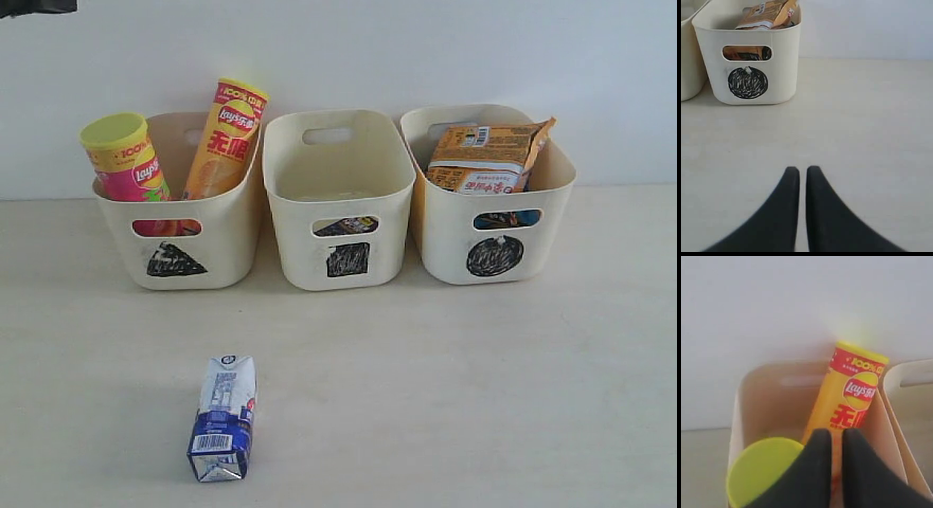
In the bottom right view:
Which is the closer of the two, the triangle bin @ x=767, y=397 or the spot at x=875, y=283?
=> The spot at x=875, y=283 sits closer.
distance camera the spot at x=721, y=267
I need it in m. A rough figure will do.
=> Looks like 0.35 m.
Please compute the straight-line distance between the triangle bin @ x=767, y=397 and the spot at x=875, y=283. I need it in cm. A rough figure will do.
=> ~22 cm
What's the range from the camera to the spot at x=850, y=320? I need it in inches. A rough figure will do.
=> The depth is 17 in.
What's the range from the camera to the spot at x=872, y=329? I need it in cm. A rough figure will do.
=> 45 cm.
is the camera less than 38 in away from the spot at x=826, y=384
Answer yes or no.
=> Yes
